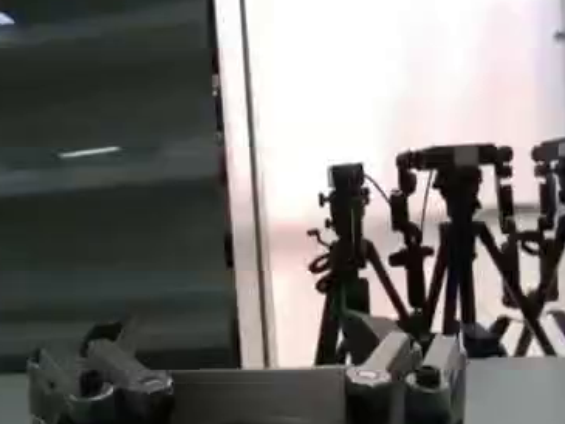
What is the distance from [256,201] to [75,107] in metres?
0.619

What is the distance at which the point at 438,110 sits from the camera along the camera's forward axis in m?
1.625

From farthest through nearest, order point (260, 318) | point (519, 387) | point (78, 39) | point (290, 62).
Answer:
point (290, 62) > point (260, 318) > point (78, 39) > point (519, 387)

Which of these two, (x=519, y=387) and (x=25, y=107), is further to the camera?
(x=25, y=107)

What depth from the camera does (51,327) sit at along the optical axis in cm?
118.9

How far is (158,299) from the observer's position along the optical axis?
4.599 ft

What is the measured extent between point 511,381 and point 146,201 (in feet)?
3.657

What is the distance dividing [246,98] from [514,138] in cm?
82.5

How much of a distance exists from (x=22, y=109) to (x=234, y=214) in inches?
36.36

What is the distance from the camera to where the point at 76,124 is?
4.902 ft

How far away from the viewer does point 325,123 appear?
1596mm

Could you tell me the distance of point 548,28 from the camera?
1.626 m

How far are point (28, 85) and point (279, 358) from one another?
110.7 centimetres

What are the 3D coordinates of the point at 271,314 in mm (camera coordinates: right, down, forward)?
(-36, 299, 1497)

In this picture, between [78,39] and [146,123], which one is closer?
[78,39]

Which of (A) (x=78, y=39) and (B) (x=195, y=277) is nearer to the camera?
(A) (x=78, y=39)

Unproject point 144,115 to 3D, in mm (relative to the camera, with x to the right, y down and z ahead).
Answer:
(-409, -285, 1486)

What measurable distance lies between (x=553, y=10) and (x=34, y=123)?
1.605m

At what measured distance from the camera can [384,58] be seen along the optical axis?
1619 millimetres

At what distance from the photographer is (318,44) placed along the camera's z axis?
5.282 ft

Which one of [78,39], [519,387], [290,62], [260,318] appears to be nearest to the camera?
[519,387]

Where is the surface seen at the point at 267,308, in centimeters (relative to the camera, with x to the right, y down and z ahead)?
(-4.7, 27.2, 144.6)

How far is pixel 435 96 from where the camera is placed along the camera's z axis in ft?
5.330
